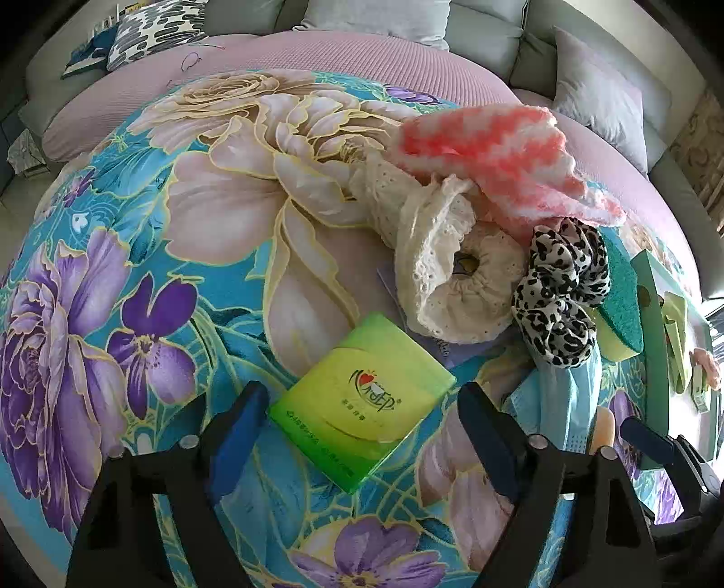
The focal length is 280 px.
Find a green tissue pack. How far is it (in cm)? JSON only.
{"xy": [373, 388], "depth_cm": 10.1}
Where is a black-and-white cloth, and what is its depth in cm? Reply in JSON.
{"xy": [566, 278], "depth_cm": 9.4}
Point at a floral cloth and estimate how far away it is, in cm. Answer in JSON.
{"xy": [204, 253], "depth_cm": 13.1}
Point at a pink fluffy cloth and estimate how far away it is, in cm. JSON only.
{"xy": [509, 148], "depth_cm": 9.0}
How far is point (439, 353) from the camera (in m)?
0.127
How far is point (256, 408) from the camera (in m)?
0.096
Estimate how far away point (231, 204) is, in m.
0.146
